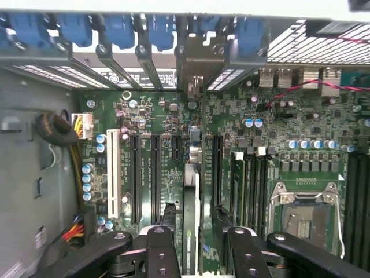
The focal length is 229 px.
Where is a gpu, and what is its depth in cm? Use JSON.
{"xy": [194, 185], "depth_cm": 15.9}
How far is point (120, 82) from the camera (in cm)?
18.6
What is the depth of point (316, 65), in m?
0.193
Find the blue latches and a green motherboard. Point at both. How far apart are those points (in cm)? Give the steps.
Blue latches: pixel (118, 29), depth ≈ 10.1 cm
Green motherboard: pixel (277, 122), depth ≈ 23.2 cm
Gap across the image ≈ 12.8 cm
Depth gap = 23.2 − 10.1 = 13.1 cm
Straight-line distance = √(gap across the image² + depth gap²) = √(12.8² + 13.1²) = 18.3 cm
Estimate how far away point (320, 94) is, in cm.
20.3
